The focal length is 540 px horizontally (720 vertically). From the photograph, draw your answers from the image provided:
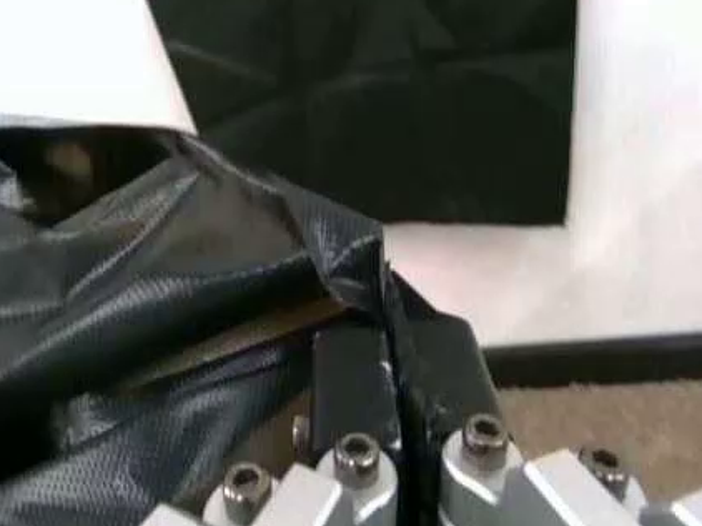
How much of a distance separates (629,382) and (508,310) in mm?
154

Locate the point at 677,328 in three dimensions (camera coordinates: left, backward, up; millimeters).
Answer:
(-336, -570, -51)

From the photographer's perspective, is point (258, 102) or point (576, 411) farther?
point (576, 411)

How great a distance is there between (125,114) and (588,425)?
53.4cm

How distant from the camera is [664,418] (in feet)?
1.885

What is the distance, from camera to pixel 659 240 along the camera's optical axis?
1.694 ft

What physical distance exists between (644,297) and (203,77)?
449 mm

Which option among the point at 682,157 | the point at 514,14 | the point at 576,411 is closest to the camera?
the point at 514,14

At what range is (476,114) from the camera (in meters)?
0.428

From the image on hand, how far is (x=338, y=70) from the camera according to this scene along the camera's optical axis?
1.393 feet

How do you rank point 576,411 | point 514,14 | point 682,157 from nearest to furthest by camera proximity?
1. point 514,14
2. point 682,157
3. point 576,411

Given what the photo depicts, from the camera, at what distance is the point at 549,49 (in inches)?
15.48

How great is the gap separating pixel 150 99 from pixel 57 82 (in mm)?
91

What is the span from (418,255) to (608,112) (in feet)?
0.634

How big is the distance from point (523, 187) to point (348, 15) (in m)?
0.176

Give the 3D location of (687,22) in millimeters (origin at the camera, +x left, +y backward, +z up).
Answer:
(-248, -417, 133)

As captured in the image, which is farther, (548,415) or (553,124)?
(548,415)

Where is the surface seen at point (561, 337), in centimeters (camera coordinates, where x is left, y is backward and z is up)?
(-22.6, -59.3, -6.0)

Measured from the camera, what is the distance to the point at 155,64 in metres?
0.479

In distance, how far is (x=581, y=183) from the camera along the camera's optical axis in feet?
1.623

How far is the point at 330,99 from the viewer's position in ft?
1.438

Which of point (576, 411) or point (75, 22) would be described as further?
point (576, 411)

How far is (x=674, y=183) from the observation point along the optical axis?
0.485m
